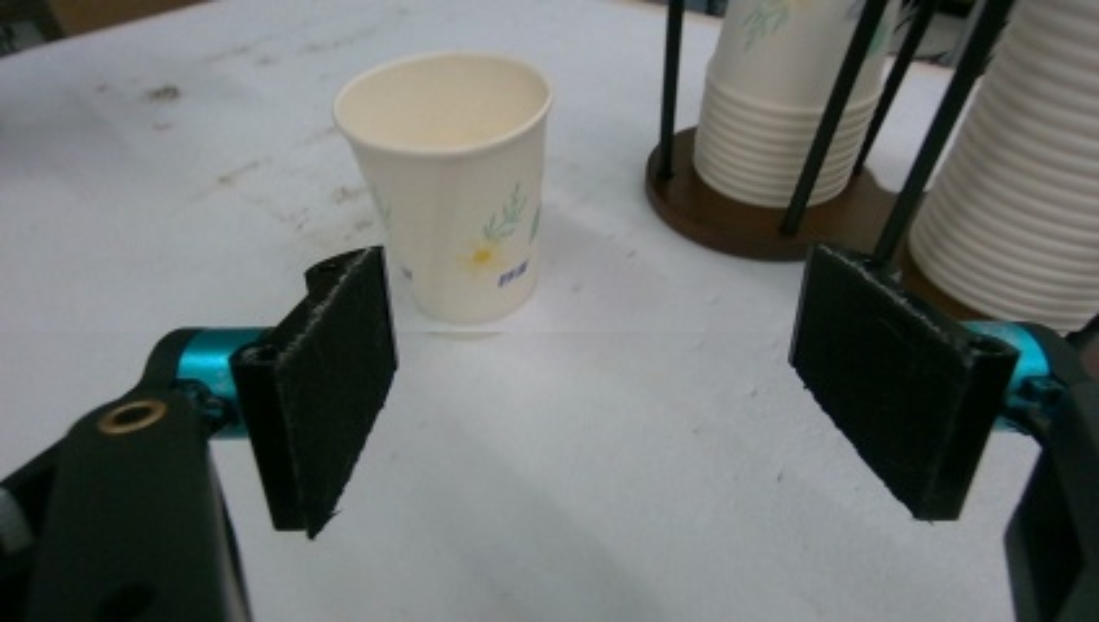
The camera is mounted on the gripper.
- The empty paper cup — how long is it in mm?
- 98 millimetres
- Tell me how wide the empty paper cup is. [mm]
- 55 millimetres
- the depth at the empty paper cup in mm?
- 167 millimetres
